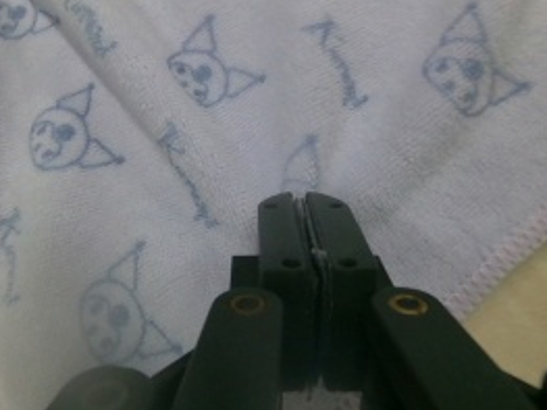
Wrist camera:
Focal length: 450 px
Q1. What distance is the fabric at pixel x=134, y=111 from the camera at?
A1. 166 mm

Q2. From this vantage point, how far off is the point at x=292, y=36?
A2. 166 mm

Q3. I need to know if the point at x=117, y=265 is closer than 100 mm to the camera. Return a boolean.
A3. false

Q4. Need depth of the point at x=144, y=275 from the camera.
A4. 142 mm

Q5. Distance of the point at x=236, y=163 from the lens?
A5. 155 mm

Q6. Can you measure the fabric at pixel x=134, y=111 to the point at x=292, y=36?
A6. 64 mm

